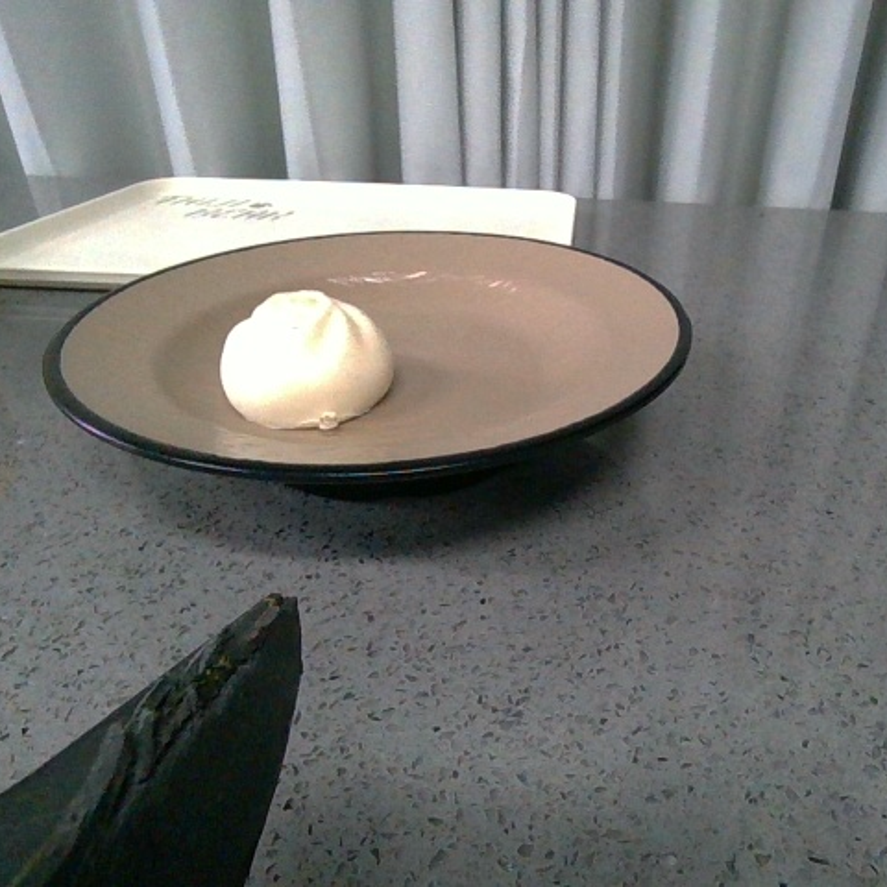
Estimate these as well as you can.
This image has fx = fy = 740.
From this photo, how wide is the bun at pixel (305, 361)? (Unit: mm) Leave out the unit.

56

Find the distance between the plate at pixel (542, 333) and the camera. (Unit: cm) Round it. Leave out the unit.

31

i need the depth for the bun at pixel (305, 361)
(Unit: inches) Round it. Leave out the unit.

9

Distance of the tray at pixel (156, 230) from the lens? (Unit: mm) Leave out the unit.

564

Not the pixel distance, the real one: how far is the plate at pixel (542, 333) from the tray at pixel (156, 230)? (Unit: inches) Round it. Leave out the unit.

16

